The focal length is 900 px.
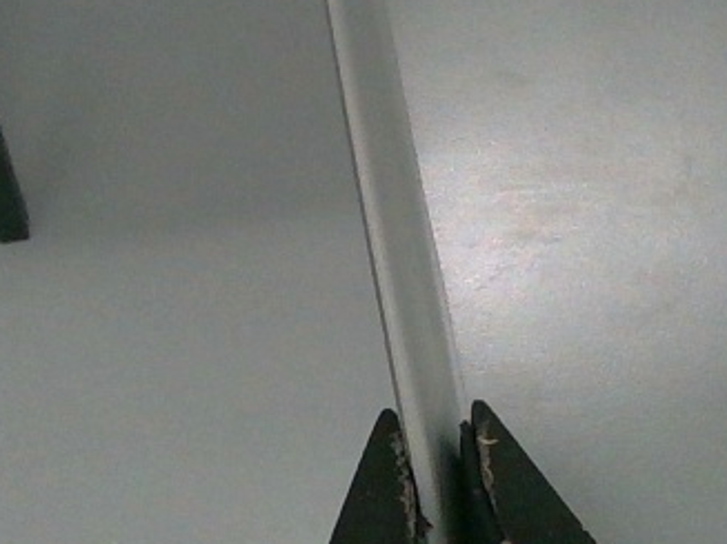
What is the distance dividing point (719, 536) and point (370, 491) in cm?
5.2

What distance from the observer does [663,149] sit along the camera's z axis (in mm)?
114

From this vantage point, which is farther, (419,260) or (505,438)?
(419,260)

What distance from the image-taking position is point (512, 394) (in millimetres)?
104

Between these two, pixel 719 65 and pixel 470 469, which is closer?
pixel 470 469

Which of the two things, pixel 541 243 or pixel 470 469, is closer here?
pixel 470 469

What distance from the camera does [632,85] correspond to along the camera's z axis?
0.118 metres

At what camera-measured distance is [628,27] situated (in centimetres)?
12.1

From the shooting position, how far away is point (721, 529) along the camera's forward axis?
10.9 cm

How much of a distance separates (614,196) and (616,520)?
0.128 feet

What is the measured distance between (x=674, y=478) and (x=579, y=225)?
1.29 inches

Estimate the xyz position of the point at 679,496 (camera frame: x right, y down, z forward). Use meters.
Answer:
(0.038, 0.027, 0.110)

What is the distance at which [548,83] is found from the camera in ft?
0.389

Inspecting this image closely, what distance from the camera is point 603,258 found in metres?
0.109

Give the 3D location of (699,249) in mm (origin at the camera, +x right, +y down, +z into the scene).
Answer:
(41, -3, 112)

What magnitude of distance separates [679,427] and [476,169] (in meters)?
0.040

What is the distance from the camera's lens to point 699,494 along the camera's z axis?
0.110m

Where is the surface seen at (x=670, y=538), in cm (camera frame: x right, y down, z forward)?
(3.7, 3.2, 11.0)

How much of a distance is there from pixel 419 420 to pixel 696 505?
0.134 feet

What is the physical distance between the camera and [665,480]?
0.110 meters
